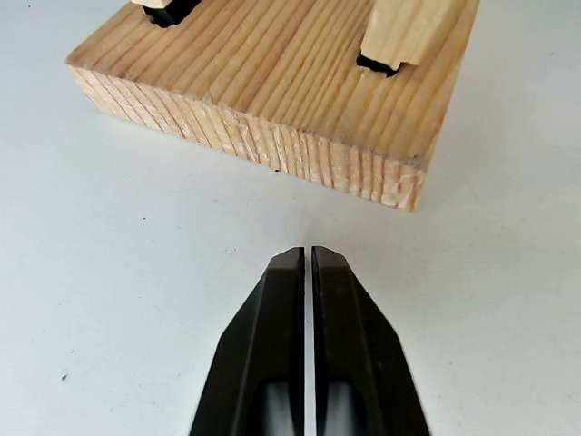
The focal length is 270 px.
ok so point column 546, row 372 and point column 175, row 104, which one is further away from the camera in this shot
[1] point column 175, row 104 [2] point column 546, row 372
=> [1] point column 175, row 104
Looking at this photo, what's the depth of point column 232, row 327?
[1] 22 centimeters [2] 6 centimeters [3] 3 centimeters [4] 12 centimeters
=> [2] 6 centimeters
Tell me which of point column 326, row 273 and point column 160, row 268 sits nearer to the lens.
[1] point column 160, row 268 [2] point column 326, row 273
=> [2] point column 326, row 273
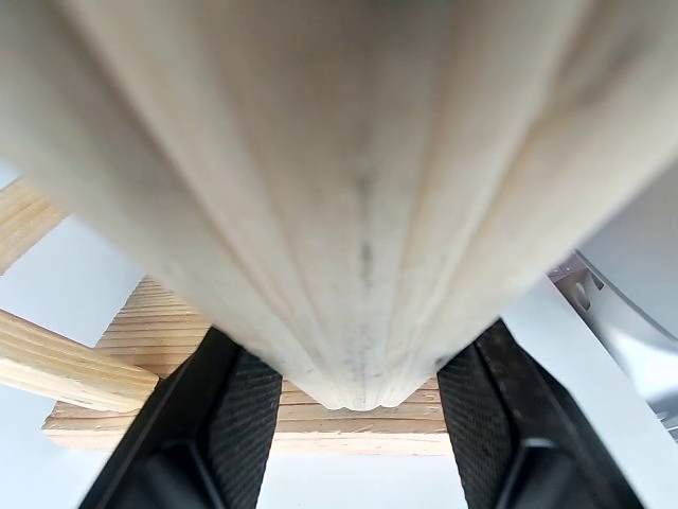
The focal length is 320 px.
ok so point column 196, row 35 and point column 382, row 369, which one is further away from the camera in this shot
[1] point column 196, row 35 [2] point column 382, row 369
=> [2] point column 382, row 369
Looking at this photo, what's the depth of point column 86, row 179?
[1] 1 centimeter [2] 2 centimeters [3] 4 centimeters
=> [3] 4 centimeters
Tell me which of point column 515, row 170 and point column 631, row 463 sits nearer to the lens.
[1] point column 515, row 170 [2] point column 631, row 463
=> [1] point column 515, row 170
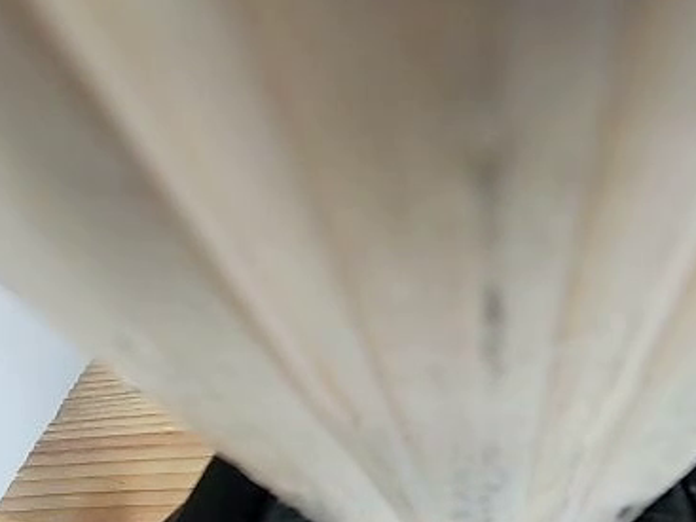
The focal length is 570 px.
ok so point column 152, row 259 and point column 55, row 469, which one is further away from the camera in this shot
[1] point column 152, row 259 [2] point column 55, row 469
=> [2] point column 55, row 469
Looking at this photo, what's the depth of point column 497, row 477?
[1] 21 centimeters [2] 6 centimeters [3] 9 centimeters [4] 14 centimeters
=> [2] 6 centimeters
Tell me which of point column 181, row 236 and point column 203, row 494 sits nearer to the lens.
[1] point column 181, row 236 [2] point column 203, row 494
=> [1] point column 181, row 236
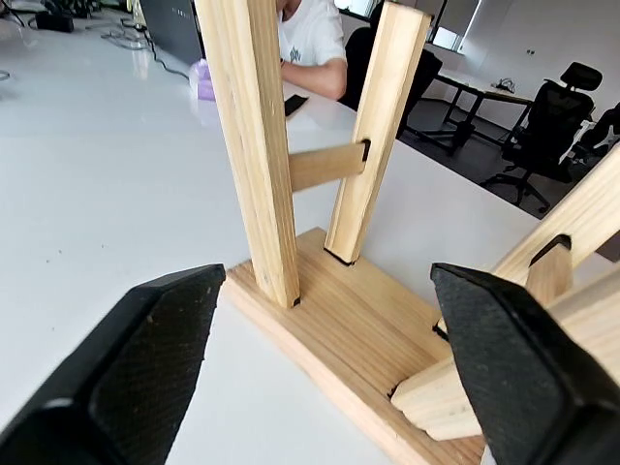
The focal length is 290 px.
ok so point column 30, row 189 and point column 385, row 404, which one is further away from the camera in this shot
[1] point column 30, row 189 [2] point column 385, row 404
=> [1] point column 30, row 189
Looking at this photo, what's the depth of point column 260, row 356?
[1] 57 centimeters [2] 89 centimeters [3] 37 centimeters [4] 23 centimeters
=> [4] 23 centimeters
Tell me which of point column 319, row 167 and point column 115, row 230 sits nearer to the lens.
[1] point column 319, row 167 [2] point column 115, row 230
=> [1] point column 319, row 167
